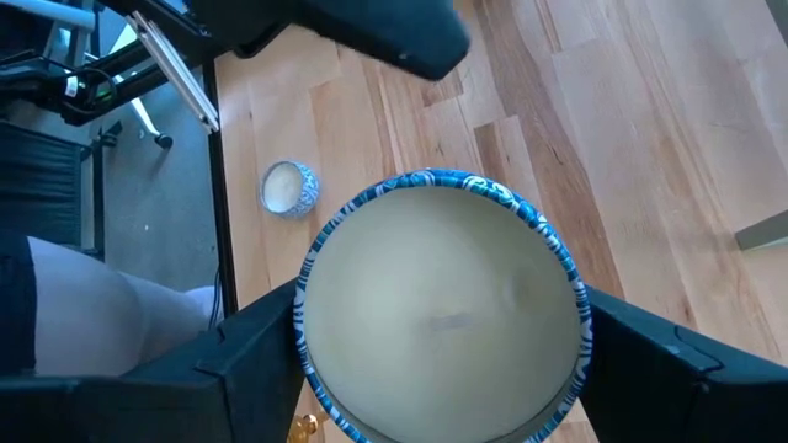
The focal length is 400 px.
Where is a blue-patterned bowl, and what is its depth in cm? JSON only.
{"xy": [469, 182], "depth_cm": 8.0}
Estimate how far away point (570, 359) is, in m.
0.08
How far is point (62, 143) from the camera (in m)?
1.92
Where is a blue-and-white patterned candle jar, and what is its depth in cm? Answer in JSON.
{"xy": [288, 183], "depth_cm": 44.2}
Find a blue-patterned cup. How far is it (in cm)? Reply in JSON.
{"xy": [494, 340], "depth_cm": 8.8}
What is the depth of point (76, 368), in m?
0.49
